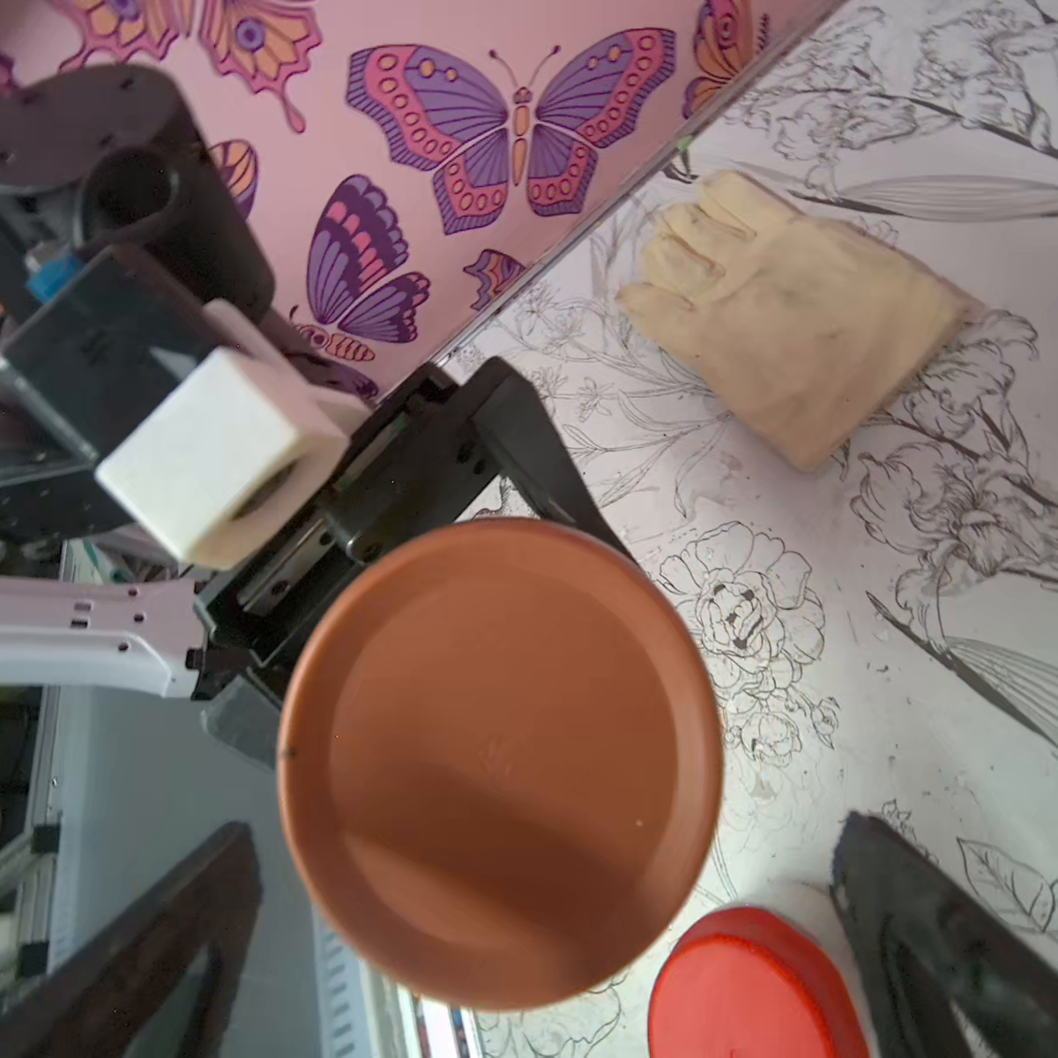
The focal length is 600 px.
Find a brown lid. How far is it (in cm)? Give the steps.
Position in the image: (499, 736)
Edge pixels: (279, 763), (721, 763)
Apparent size = 721 - 279 = 442 px
Physical size: about 7.8 cm
Depth = focal length * physical size / apparent size = 600 * 7.8 / 442 = 10.6 cm
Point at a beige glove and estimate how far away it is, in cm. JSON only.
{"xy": [793, 310], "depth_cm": 41.1}
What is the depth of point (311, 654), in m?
0.11
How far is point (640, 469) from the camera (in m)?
0.45
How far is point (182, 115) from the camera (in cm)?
15.8
